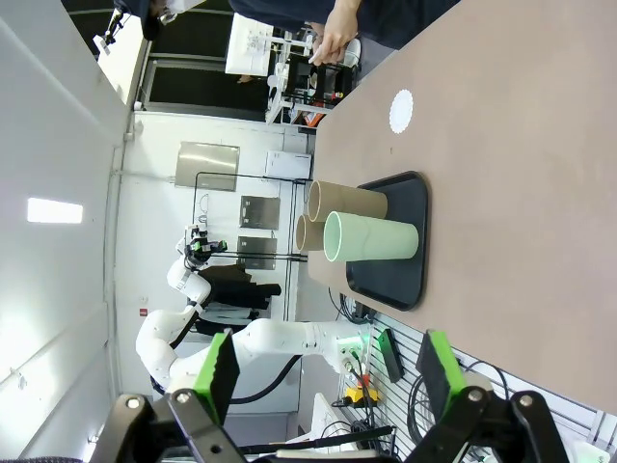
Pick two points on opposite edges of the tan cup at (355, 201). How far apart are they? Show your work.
True size ~ 17.0 cm
Opposite edges: (308, 201), (387, 201)
Apparent size = 387 - 308 = 79 px
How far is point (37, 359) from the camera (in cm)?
209.8
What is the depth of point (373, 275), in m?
0.785
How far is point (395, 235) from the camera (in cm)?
59.6
